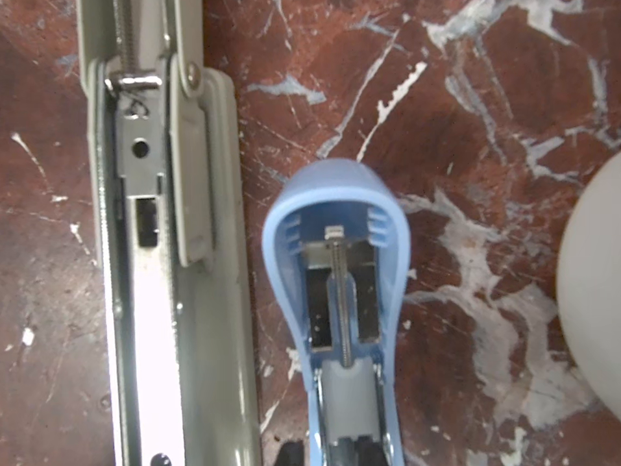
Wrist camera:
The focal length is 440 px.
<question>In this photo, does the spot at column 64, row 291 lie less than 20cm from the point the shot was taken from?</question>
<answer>Yep</answer>
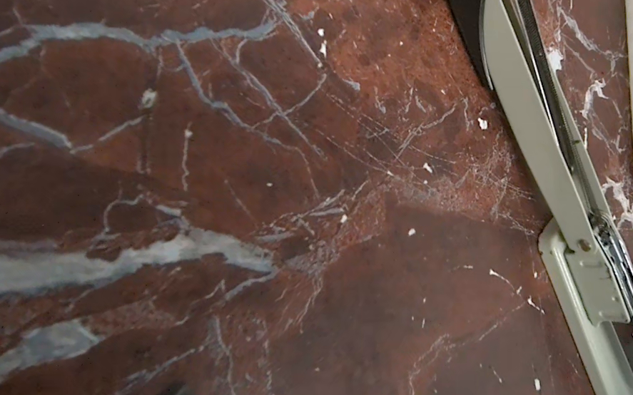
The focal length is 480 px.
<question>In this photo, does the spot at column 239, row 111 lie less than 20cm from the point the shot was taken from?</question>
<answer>Yep</answer>
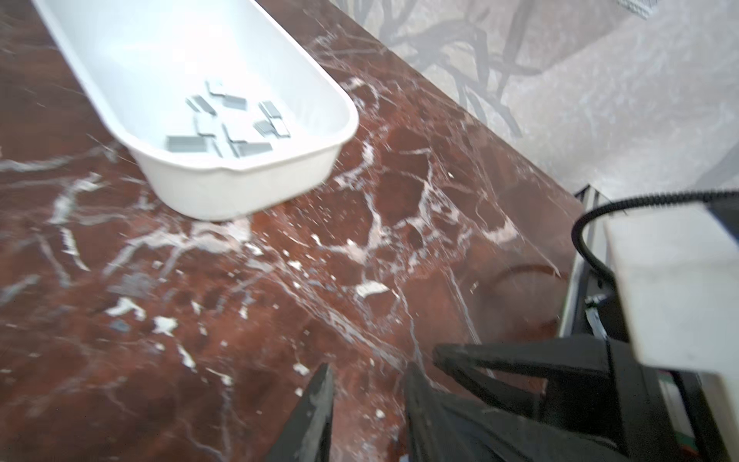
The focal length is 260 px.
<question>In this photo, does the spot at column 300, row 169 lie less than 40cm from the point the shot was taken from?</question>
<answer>Yep</answer>
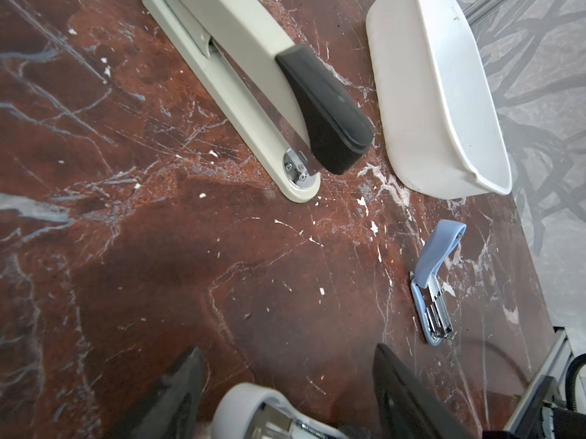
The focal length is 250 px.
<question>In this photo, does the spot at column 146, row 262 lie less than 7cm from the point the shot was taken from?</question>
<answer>Nope</answer>
